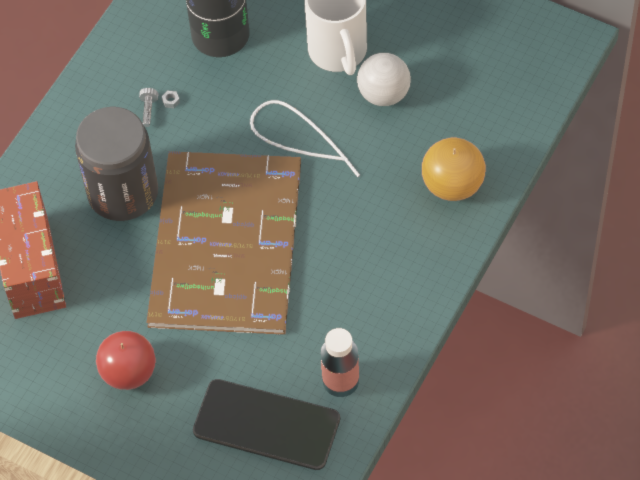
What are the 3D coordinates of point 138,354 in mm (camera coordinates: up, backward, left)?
(-132, -2446, 210)

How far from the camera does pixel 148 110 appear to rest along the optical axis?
8.747 ft

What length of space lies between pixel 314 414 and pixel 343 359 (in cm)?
9.1

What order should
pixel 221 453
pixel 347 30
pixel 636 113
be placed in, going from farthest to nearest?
pixel 636 113 > pixel 347 30 > pixel 221 453

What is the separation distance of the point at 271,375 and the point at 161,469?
173 millimetres

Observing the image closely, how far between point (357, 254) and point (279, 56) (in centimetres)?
31.0

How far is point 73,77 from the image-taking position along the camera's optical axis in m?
2.715

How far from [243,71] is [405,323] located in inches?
16.49

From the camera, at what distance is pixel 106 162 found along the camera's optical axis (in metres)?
2.491

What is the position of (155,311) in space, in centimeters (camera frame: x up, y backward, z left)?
(-8.5, -252.6, 19.7)

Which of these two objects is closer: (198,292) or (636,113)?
(198,292)

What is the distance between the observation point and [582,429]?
3.411 meters

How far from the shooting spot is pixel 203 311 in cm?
252.4

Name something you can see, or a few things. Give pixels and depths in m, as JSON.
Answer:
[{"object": "mug", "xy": [336, 33], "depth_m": 2.633}, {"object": "box", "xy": [28, 253], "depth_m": 2.491}]

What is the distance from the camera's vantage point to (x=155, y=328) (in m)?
2.529

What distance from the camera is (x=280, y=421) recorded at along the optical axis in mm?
2453

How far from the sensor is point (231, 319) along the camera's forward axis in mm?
2517

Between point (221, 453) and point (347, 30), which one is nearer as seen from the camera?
point (221, 453)
